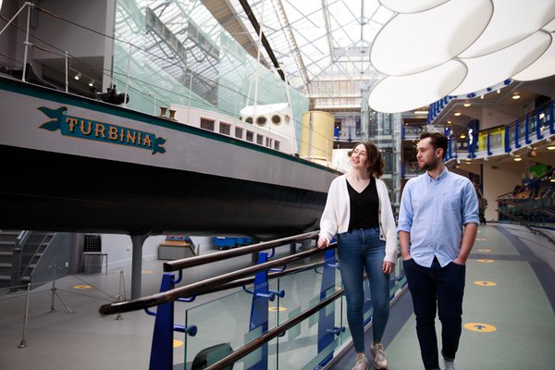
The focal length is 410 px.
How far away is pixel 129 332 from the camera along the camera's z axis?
16.1ft

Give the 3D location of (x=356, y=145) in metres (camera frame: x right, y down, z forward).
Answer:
(0.49, -0.25, 2.55)

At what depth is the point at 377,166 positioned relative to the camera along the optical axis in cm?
247

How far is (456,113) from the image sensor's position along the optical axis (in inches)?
905

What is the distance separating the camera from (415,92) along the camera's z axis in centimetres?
887

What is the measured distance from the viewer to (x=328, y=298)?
2.84m

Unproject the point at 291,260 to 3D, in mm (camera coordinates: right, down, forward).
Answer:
(86, 454, 2459)

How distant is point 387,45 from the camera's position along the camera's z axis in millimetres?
6645

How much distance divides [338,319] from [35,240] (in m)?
7.17

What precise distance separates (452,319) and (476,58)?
7.61 m

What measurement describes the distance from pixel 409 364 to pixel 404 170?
112 feet

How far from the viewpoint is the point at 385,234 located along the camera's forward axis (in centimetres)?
238

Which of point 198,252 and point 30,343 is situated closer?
point 30,343

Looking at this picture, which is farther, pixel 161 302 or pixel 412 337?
pixel 412 337

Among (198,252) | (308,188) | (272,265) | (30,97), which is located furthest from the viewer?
(198,252)

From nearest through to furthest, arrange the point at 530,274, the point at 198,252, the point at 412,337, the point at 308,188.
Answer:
the point at 412,337 → the point at 530,274 → the point at 308,188 → the point at 198,252

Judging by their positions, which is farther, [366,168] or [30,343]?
[30,343]

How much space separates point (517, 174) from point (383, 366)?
22919 millimetres

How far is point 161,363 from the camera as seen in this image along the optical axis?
4.67ft

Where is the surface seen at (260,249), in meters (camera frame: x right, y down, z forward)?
(-0.10, 0.36, 2.28)

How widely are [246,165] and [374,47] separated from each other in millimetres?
2825

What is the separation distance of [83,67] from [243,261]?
6.29 m

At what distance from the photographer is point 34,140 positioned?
413 centimetres
